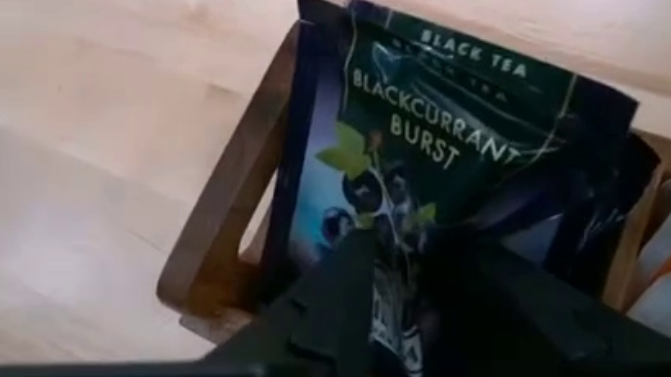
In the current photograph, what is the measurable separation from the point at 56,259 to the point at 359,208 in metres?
0.134

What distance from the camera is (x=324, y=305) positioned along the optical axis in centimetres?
7.2

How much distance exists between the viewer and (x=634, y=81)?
6.39 inches

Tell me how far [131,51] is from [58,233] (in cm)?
7.3

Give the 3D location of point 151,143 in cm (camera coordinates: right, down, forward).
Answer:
(-6.6, -1.6, 19.5)

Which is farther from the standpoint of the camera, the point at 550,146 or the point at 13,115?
the point at 13,115

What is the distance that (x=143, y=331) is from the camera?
0.175 m

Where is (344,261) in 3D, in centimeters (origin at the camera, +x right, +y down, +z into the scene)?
(0.2, 1.2, 8.8)

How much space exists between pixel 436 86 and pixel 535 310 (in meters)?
0.042

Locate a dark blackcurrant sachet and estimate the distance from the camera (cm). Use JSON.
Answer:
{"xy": [444, 172], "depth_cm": 9.3}

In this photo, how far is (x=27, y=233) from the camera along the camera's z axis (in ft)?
0.641

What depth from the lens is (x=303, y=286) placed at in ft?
0.261

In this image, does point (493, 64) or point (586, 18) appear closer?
point (493, 64)

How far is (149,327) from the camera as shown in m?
0.175

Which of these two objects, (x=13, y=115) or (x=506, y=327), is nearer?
(x=506, y=327)

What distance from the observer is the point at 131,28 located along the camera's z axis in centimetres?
21.3

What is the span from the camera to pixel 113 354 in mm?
175

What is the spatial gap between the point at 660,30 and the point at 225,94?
0.497ft
